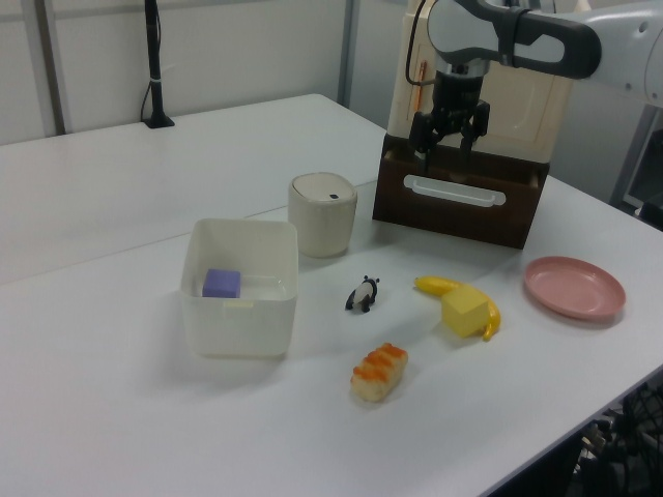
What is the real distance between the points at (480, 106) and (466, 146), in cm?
7.4
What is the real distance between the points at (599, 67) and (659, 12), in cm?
7.6
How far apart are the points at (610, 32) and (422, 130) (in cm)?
37.0
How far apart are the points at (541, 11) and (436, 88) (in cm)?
20.9
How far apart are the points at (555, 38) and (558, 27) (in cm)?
1.2
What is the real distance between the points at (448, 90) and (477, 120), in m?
0.120
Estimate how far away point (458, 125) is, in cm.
104.9
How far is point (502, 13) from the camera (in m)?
0.754
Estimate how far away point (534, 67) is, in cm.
74.1
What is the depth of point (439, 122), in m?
1.023
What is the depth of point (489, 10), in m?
0.772
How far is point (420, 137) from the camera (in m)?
1.017
